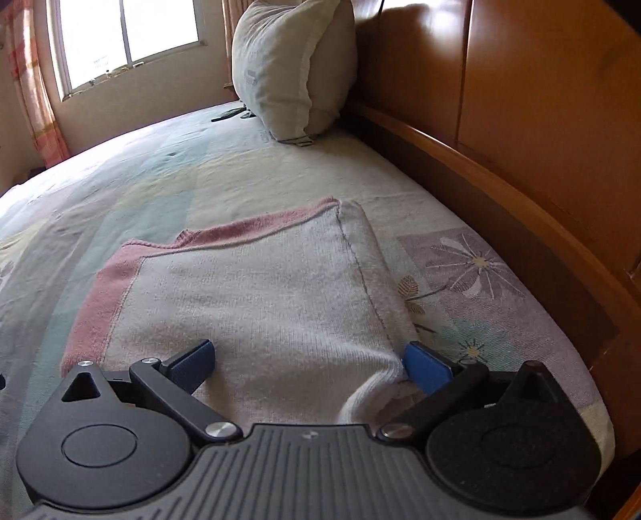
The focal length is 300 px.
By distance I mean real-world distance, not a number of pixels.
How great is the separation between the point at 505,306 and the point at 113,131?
2765 mm

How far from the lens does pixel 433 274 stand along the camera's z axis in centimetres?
23.5

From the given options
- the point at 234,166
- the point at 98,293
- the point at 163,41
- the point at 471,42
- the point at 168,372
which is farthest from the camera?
the point at 163,41

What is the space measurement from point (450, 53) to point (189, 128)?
2.848ft

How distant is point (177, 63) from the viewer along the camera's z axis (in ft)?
5.622

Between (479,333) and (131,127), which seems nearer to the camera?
(479,333)

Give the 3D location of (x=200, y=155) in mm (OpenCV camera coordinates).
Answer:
(-235, -252, 564)

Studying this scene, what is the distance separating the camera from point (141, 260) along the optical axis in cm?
20.4

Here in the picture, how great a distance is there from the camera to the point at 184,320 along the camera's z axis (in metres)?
0.153

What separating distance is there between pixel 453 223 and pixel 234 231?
22.1 centimetres

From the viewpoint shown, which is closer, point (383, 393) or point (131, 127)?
point (383, 393)

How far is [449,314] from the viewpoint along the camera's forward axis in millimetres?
202

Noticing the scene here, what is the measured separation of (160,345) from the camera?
13.9cm

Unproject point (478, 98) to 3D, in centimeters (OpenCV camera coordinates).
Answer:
(17.4, -18.3, 23.3)

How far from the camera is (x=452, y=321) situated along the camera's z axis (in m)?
0.197

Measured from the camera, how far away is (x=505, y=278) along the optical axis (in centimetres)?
22.0

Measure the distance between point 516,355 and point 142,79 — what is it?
2.682 meters

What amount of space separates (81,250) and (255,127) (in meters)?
0.518

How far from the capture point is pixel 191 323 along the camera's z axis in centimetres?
14.9

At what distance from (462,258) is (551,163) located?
122 mm

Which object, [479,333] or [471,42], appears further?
[471,42]

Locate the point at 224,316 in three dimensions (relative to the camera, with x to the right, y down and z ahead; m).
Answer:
(-0.045, 0.022, 0.151)

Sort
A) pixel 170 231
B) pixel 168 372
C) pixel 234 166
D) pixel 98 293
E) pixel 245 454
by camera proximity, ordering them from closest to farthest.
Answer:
pixel 245 454 < pixel 168 372 < pixel 98 293 < pixel 170 231 < pixel 234 166
